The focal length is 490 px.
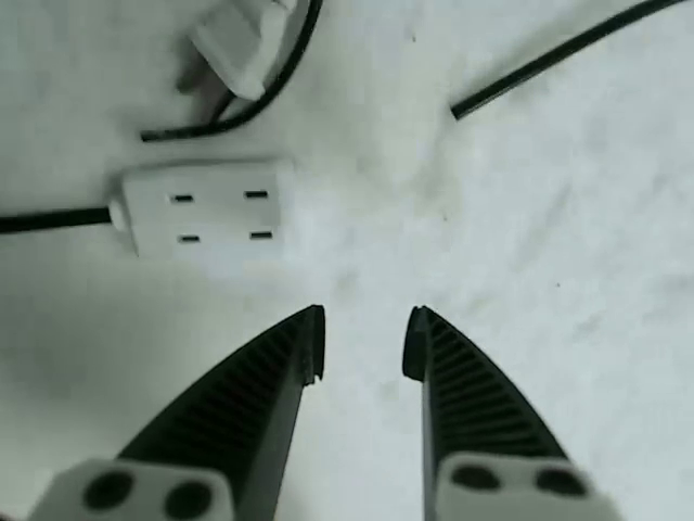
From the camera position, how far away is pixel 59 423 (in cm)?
18.8

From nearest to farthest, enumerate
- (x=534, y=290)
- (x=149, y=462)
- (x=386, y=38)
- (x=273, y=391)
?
(x=149, y=462) < (x=273, y=391) < (x=386, y=38) < (x=534, y=290)

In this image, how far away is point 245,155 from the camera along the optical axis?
157 mm

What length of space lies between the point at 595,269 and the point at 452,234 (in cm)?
5.1

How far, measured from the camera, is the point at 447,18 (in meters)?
0.14

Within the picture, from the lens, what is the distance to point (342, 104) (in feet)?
0.50

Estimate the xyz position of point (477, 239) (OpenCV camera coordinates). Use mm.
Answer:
(46, -5, 166)

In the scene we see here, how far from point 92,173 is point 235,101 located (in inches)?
2.05

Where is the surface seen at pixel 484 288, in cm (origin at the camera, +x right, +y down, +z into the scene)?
(5.0, 1.2, 17.2)

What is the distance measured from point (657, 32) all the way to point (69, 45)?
17.4 cm

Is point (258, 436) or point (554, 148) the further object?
point (554, 148)

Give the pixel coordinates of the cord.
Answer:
(178, 132)

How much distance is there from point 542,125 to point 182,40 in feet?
0.37

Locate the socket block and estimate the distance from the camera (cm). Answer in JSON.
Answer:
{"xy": [207, 208], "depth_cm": 14.5}

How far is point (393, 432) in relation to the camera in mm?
190

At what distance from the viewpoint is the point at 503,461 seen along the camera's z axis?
0.08 m

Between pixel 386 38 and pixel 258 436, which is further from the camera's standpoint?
pixel 386 38

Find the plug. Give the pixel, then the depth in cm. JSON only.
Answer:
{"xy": [241, 49], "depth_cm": 13.4}

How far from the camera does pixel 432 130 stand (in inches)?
6.08

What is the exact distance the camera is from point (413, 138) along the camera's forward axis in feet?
0.51
